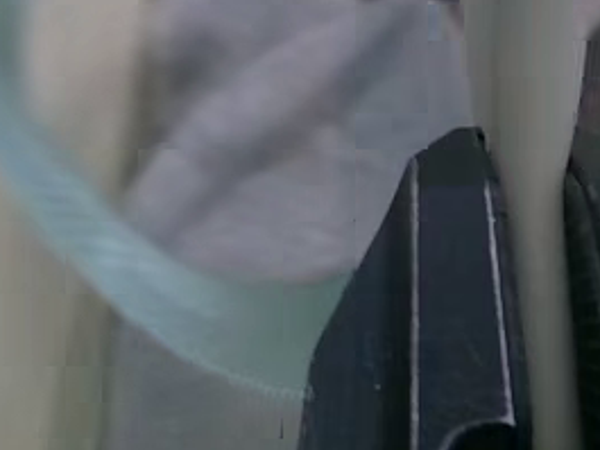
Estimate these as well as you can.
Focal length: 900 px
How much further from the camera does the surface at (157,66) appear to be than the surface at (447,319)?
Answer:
13.3 cm
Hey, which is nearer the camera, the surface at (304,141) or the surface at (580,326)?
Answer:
the surface at (580,326)
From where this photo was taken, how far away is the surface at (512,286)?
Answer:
6.5 cm
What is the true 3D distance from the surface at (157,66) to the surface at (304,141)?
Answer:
4.2 cm
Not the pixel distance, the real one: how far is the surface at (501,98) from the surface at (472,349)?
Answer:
2.7 cm
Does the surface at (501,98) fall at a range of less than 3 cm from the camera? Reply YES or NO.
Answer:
NO
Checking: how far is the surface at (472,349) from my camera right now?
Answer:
6.1 cm
